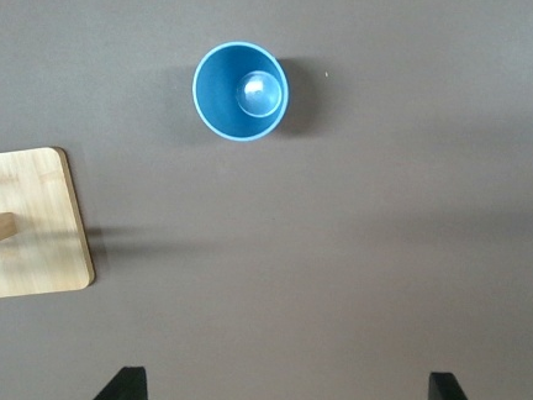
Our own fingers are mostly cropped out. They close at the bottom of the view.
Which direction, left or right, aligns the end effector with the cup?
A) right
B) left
B)
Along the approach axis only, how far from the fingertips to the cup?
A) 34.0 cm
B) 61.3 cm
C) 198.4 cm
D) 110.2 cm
A)
